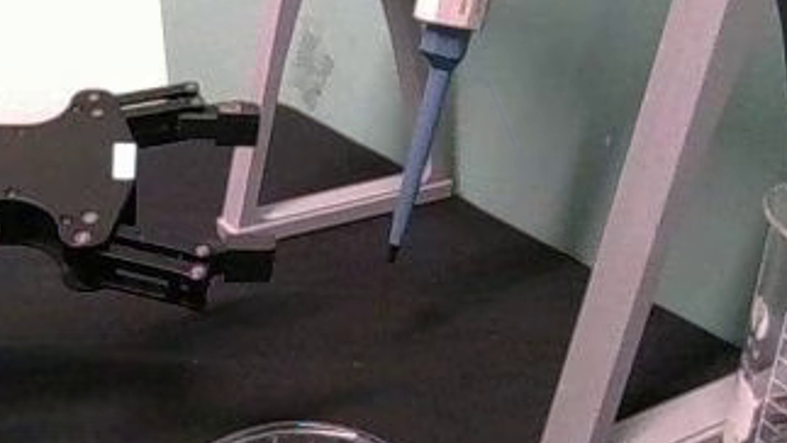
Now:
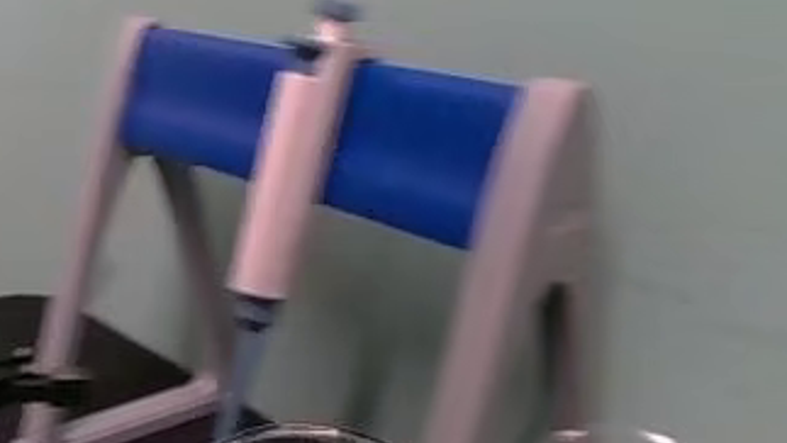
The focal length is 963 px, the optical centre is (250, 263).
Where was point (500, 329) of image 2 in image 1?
[724, 26]
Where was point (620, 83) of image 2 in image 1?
out of view
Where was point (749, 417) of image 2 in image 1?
out of view
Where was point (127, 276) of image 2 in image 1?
[344, 69]
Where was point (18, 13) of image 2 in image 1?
out of view
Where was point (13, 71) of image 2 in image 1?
out of view
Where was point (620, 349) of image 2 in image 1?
out of view
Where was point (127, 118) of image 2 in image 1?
out of view
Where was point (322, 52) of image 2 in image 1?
out of view
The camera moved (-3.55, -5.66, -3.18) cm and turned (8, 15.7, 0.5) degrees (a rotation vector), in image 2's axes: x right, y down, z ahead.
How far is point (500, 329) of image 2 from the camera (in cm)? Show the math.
Same point in image 1: (724, 26)
Lens distortion: small
Without the rotation = (724, 26) rotated by (-8, -15.7, -0.5) degrees = (420, 177)
Shift in y = 177 - 329 = -152 px
Pixels from centre = 177 - 263 = -86 px
Depth = (focal length * move down - pixels from centre * move ahead) / shift = (963 * (-5.66) - (-86) * (-3.18)) / (-152) = (-5450.58 - 273.48) / (-152) = -5724.06 / (-152) = 37.7 cm
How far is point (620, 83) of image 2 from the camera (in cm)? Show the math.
Same point in image 1: out of view, so can't triangulate
Depth by eye: about 43.7 cm
